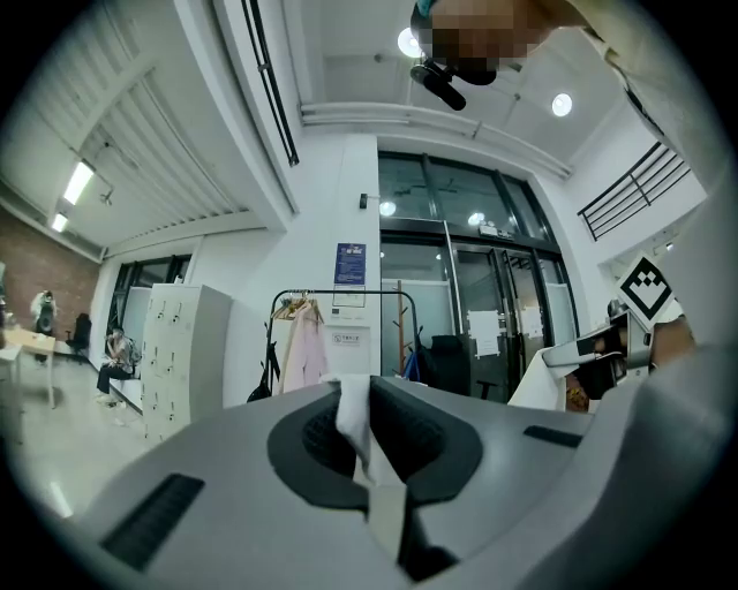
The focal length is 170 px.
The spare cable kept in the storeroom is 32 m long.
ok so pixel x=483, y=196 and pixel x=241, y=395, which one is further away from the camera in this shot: Pixel x=483, y=196.
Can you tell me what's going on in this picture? A wide fisheye view from a gripper shows its grey and black jaws holding something whitish in a bright indoor space with lockers, hanging clothes, glass doors and a few people in the background.
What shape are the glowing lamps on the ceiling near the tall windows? Round
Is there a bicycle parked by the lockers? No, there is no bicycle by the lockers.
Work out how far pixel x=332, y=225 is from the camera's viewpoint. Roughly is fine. 191 centimetres.
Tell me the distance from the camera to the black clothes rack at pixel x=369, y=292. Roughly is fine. 129 centimetres.
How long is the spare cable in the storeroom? 32 m
